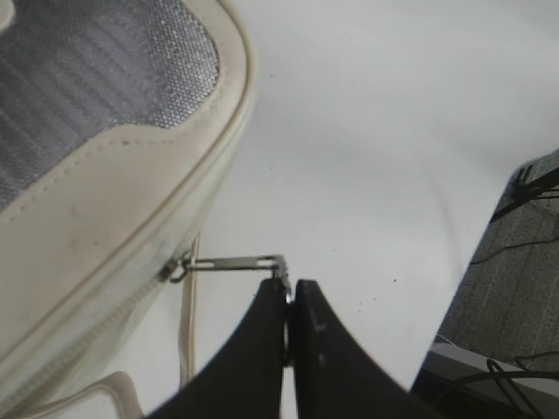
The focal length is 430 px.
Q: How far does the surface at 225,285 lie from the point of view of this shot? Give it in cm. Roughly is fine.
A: 25 centimeters
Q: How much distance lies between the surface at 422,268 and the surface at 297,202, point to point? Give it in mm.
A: 90 millimeters
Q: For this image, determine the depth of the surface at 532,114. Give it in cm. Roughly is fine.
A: 35 centimeters
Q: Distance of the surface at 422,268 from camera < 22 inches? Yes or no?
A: yes
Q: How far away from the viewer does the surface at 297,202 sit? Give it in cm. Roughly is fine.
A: 28 centimeters
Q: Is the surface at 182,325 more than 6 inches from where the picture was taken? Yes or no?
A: yes
